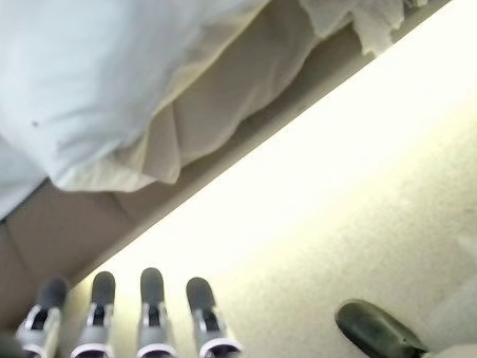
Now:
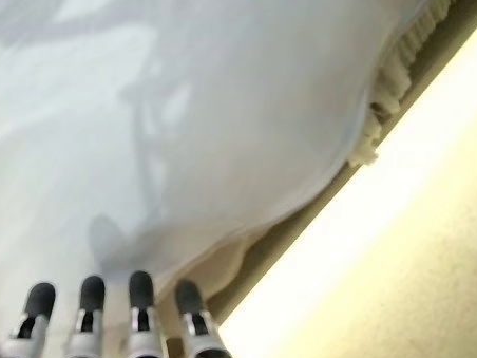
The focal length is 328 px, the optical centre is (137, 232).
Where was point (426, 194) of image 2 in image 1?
[414, 106]
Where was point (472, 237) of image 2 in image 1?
[435, 152]
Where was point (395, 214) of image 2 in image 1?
[379, 121]
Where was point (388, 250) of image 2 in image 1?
[360, 154]
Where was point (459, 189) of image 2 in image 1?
[444, 106]
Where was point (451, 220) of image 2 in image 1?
[424, 134]
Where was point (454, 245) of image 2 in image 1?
[417, 157]
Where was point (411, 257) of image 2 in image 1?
[376, 163]
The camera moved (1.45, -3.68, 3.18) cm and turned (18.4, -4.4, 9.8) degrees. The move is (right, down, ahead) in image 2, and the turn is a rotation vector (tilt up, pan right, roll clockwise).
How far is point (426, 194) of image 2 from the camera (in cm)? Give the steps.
Same point in image 1: (414, 106)
Lens distortion: too large to triangulate
Estimated depth ~ 44.2 cm
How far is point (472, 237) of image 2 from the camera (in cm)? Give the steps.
Same point in image 1: (435, 152)
Lens distortion: too large to triangulate
Estimated depth ~ 40.5 cm
